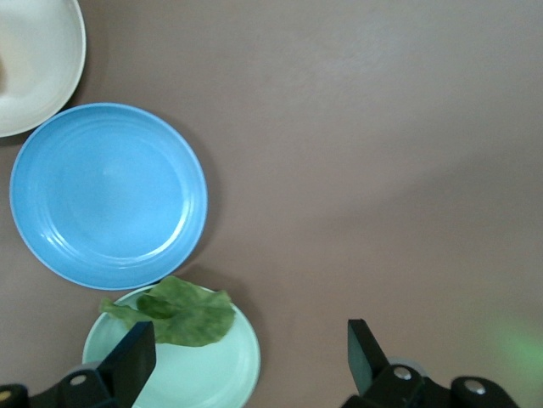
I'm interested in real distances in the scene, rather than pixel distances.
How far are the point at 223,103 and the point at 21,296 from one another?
1.048 ft

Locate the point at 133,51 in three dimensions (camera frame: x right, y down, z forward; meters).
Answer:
(-0.149, -0.164, 0.347)

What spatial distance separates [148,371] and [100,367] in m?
0.033

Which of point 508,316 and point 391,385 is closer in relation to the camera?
point 391,385

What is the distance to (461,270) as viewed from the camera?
0.427m

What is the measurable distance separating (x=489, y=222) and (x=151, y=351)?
43.5 cm

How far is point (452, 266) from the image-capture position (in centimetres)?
42.5

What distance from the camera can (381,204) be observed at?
15.83 inches

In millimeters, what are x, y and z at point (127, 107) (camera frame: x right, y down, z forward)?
(-147, -98, 329)

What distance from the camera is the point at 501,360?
1.489 ft

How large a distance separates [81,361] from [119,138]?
0.270m

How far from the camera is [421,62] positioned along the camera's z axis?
1.251ft

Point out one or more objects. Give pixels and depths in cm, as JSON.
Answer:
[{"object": "lettuce", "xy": [179, 314], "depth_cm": 37.3}]

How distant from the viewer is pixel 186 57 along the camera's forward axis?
354mm

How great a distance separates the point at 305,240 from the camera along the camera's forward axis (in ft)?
1.308

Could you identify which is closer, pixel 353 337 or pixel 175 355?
pixel 353 337

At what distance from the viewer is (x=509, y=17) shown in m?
0.385

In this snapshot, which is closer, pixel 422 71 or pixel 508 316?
pixel 422 71
